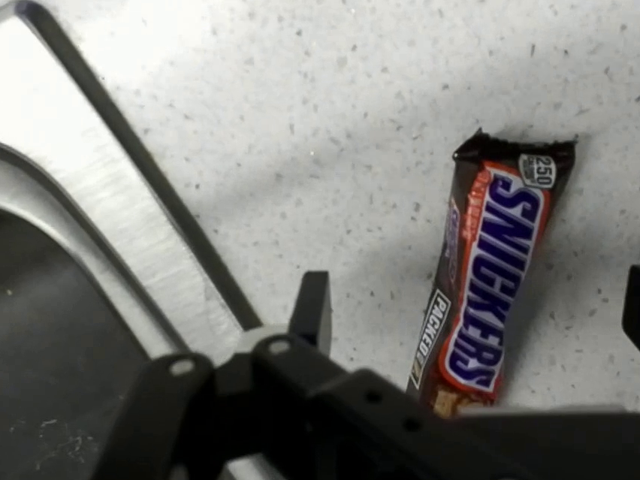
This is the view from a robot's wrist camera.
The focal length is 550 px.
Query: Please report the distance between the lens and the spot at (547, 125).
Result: 177 millimetres
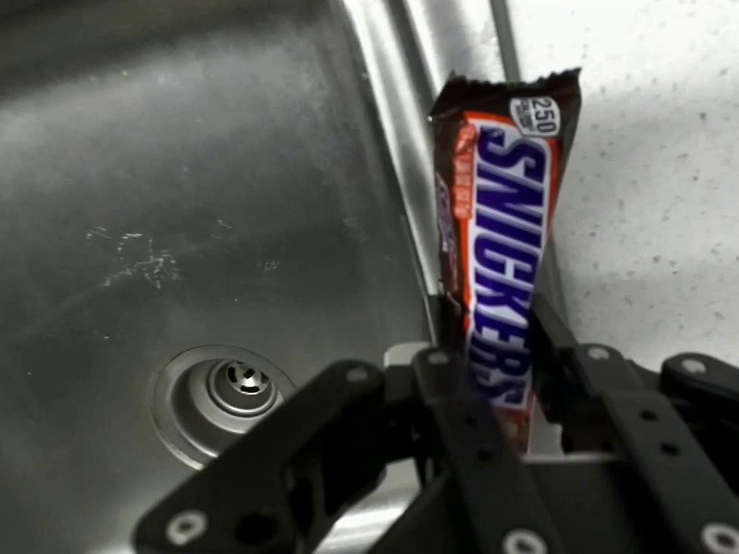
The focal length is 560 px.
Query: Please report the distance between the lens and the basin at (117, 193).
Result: 353 millimetres
